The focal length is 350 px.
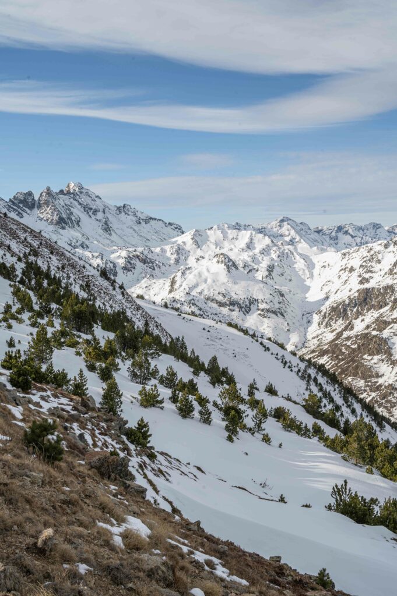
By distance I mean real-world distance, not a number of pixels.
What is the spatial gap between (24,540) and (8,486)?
85.2 inches

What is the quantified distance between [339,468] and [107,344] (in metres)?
34.2

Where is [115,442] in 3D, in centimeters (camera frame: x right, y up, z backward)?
(-504, -872, -2111)

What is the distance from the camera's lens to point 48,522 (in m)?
8.55

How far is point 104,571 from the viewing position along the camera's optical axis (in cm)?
756

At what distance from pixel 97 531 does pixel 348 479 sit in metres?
37.7

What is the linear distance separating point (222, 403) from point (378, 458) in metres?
29.8

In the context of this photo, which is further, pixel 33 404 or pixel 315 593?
pixel 33 404

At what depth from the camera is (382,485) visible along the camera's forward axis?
1676 inches

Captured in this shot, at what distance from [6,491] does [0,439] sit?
13.3 ft

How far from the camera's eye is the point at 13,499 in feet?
28.7

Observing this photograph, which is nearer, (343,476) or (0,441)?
(0,441)

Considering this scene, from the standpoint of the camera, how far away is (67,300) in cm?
7406

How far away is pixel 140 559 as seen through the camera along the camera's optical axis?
28.7ft

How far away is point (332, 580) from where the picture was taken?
50.3 ft

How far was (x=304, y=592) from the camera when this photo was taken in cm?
1221

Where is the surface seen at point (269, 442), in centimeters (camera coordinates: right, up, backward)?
(984, -1995, -4828)

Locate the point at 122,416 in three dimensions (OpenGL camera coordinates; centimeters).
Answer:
(-672, -1044, -3073)

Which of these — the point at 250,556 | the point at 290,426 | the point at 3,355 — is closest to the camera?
the point at 250,556

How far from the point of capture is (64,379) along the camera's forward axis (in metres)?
27.9

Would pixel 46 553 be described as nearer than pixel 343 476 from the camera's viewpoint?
Yes

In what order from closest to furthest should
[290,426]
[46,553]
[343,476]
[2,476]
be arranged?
1. [46,553]
2. [2,476]
3. [343,476]
4. [290,426]

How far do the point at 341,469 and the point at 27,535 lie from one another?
4286 centimetres
